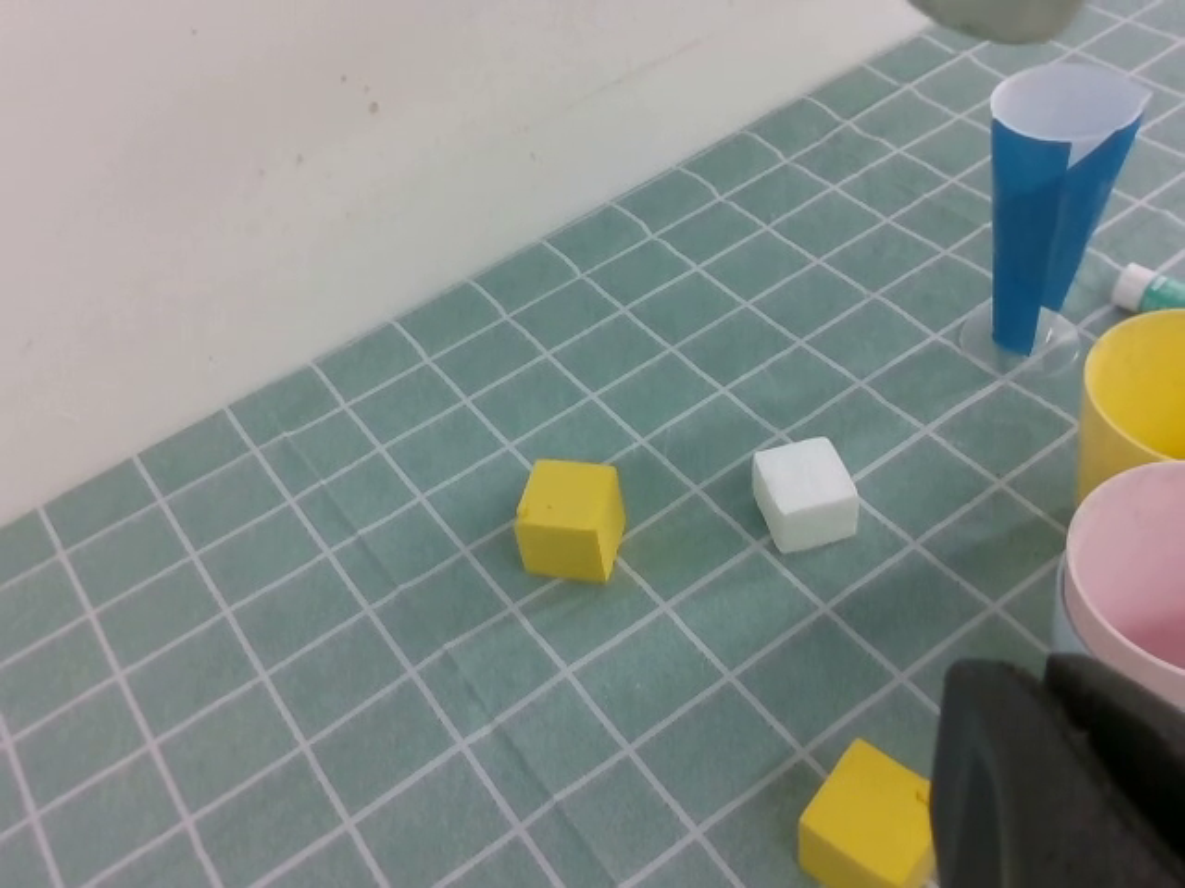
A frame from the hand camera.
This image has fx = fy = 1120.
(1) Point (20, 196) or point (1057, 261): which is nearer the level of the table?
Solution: point (1057, 261)
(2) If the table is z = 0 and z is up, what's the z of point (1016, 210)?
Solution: 8.8 centimeters
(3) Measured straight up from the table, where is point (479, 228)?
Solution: 2.5 centimeters
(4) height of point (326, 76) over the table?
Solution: 14.0 centimeters
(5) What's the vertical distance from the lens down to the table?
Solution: 37.3 centimeters
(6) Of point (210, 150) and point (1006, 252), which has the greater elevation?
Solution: point (210, 150)
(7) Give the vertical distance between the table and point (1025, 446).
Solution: 0.0 centimeters
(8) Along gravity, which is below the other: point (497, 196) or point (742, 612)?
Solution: point (742, 612)
